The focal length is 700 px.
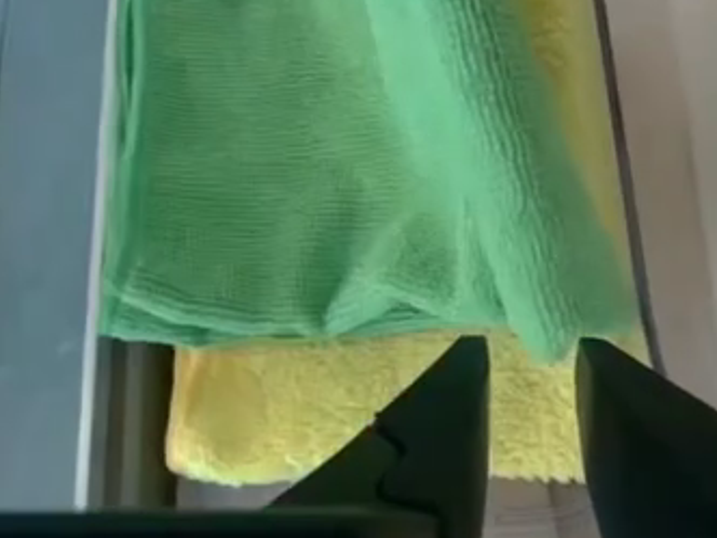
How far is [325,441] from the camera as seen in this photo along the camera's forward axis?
0.690ft

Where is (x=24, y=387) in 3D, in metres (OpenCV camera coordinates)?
(-0.121, 0.044, 0.282)

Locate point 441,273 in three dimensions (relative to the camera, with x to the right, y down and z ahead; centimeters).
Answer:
(2.3, 0.1, 18.5)

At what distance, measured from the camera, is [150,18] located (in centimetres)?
24.0

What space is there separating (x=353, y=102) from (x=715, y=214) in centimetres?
11.9

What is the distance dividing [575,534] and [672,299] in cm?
7.6

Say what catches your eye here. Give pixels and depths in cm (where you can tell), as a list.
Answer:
- folded yellow microfiber towel (355,415)
- folded lime green microfiber cloth (322,130): 22.4 cm

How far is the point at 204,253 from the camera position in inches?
8.30

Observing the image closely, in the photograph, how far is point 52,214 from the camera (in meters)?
0.295

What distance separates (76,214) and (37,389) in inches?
2.63

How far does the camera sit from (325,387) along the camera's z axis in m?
0.215

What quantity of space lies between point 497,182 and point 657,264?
88 mm

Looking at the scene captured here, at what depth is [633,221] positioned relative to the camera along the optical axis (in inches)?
8.29

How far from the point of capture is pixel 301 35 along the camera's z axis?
0.773ft

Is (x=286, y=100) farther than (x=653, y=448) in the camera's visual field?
Yes

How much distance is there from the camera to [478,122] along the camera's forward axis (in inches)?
5.78

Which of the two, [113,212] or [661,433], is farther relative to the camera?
[113,212]
